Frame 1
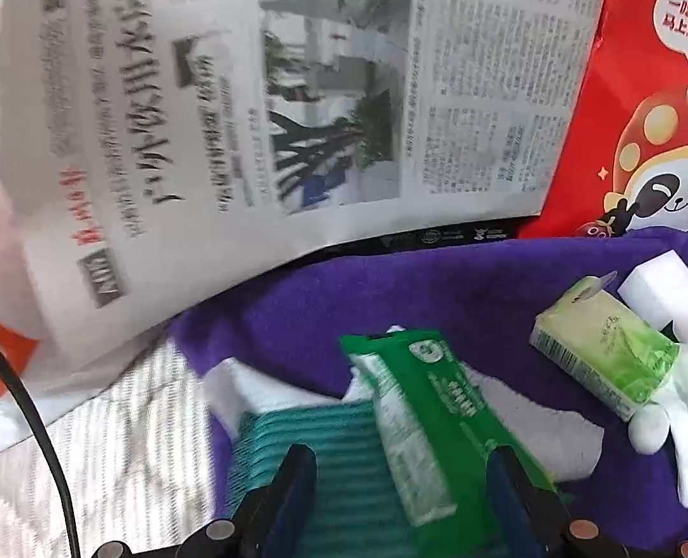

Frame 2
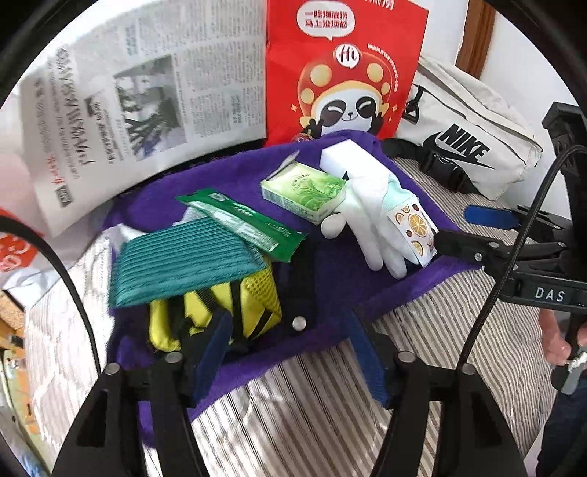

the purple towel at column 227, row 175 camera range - 9.2 inches
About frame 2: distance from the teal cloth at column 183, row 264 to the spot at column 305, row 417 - 5.6 inches
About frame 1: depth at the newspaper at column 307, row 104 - 6.2 inches
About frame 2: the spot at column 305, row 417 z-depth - 5.5 inches
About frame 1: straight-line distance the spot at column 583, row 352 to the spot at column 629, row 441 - 2.4 inches
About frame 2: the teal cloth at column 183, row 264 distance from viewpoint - 5.5 inches
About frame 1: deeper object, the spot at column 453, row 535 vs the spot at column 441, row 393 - the spot at column 441, row 393
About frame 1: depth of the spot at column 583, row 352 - 6.6 inches
